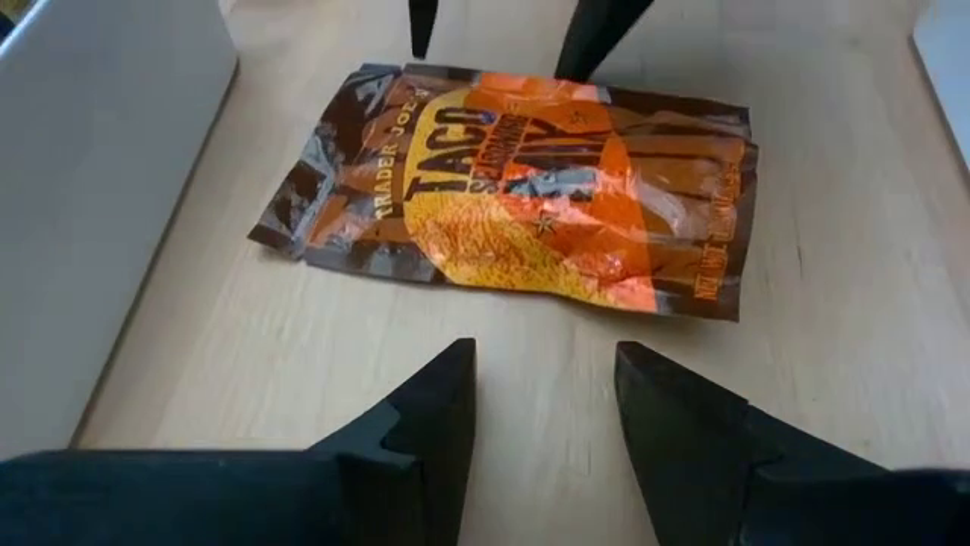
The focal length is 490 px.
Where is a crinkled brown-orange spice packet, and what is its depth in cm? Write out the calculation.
Position in the image: (479, 179)
Edges: (302, 156), (751, 216)
Size in pixels = √((751 − 302)² + (216 − 156)²) = 453 px
Real size ≈ 12.4 cm
Distance = focal length × real size ÷ size in pixels = 490 × 12.4 ÷ 453 = 13.4 cm
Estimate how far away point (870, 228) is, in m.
0.134
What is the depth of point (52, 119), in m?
0.100
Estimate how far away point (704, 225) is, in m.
0.111
